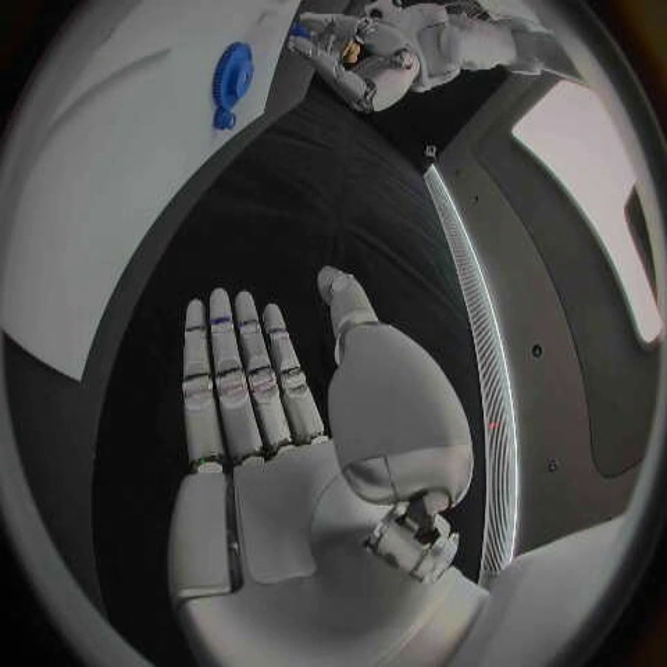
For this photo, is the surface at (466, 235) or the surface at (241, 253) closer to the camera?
surface at (241, 253)
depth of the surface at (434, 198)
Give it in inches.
82.5
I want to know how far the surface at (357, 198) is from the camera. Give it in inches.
46.0
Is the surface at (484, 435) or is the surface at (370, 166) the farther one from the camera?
surface at (370, 166)
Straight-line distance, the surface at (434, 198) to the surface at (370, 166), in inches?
50.3
